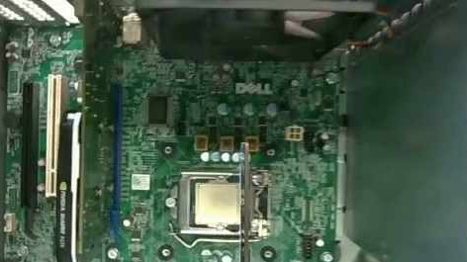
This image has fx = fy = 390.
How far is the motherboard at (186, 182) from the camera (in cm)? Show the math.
True size ~ 24.2 cm
Opposite edges: (6, 172), (334, 191)
Size in pixels = sqrt((334 - 6)**2 + (191 - 172)**2) = 329 px
Distance = focal length * true size / size in pixels = 390 * 24.2 / 329 = 28.7 cm
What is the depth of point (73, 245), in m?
0.218
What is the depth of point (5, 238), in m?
0.287
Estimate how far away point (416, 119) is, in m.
0.193
